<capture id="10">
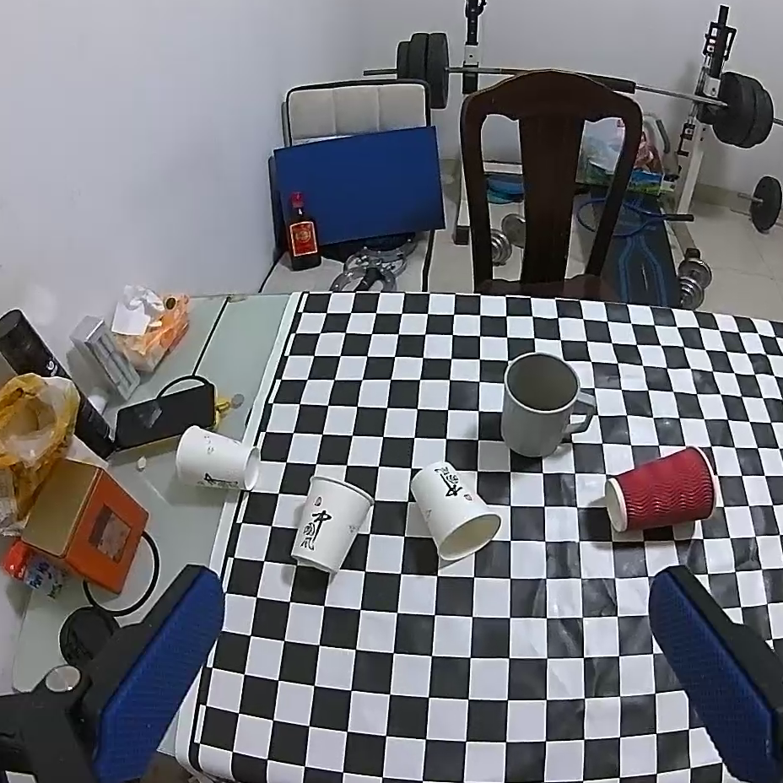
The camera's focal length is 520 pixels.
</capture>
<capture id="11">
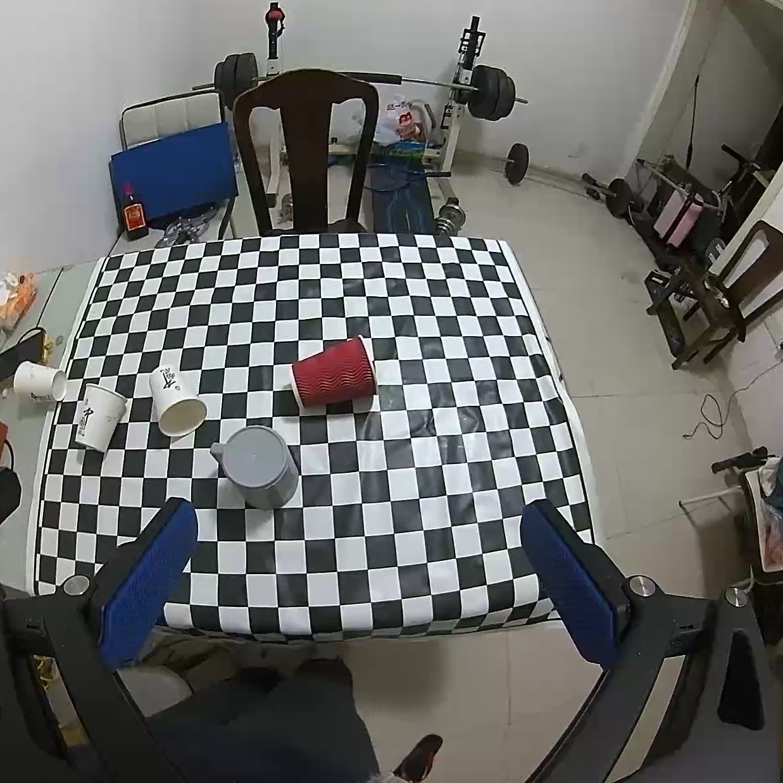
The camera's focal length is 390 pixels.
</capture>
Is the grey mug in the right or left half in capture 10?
right

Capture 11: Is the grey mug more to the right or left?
left

